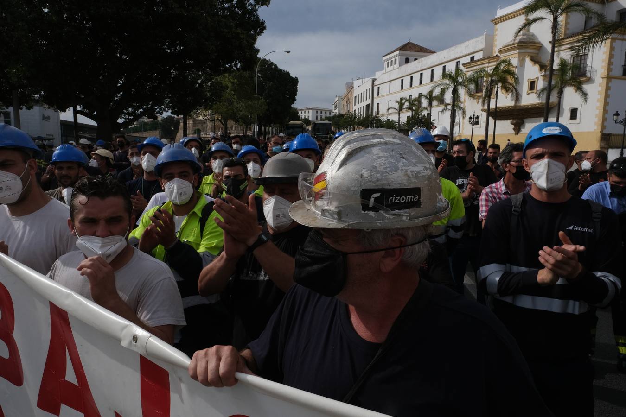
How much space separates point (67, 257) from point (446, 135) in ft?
21.0

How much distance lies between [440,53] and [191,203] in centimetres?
5926

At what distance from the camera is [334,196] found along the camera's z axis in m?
1.37

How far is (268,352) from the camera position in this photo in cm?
168

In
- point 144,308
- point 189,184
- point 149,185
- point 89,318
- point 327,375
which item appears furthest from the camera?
point 149,185

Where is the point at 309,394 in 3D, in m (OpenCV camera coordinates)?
(-0.01, 0.50, 1.19)

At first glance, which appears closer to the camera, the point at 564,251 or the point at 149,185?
the point at 564,251

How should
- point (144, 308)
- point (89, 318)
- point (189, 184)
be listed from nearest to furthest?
point (89, 318), point (144, 308), point (189, 184)

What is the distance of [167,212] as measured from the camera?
102 inches

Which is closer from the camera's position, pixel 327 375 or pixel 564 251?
pixel 327 375

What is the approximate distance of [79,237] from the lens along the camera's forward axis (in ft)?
7.82

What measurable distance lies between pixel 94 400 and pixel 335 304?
3.64ft

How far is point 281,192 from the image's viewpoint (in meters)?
2.69

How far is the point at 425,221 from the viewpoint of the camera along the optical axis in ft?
4.47

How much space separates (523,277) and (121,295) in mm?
2098

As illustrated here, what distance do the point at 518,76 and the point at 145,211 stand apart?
4477 centimetres

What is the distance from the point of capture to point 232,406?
1.40m

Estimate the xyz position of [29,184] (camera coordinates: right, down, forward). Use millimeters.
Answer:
(-1898, -160, 2943)

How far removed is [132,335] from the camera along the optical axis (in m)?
1.60

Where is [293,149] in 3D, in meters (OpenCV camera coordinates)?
(-0.28, -0.84, 6.29)

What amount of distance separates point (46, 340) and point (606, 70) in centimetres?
4092

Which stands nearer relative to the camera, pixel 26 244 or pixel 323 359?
pixel 323 359

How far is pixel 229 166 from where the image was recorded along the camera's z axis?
472cm
